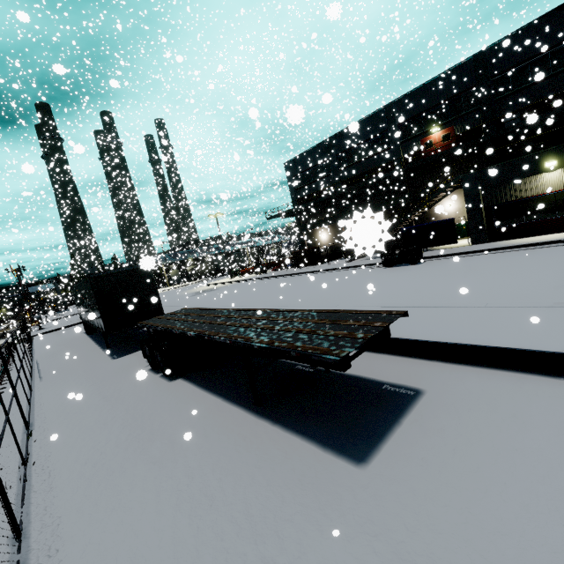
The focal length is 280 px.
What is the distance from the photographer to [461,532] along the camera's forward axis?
2.87 metres

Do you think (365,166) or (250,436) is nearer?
(250,436)

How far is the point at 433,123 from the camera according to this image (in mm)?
27203

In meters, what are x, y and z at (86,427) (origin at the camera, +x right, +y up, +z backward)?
(-4.40, -3.29, -6.36)

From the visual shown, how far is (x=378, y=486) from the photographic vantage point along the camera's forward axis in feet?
11.7

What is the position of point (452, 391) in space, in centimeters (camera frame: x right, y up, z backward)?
(310, -199, -512)

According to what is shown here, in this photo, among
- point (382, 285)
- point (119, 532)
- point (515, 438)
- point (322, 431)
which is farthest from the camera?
point (382, 285)

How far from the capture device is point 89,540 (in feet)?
11.0

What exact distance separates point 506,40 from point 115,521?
13587mm

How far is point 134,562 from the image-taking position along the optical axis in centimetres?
300

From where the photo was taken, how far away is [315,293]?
16.9m

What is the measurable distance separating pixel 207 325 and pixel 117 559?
5098mm

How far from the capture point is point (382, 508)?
329 centimetres

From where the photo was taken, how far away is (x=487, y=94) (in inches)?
930

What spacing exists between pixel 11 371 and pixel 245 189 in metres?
13.8

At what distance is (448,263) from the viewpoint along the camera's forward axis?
16.7 meters

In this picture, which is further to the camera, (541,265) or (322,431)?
(541,265)

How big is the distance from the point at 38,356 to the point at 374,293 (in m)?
19.3

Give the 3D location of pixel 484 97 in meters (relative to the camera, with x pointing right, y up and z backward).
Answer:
(17.08, 15.59, -23.81)

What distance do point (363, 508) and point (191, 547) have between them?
77.6 inches

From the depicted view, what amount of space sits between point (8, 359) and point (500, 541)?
22177 mm

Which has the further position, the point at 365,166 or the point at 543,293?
the point at 365,166

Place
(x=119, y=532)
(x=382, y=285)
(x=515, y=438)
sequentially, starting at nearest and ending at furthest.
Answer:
(x=119, y=532) < (x=515, y=438) < (x=382, y=285)
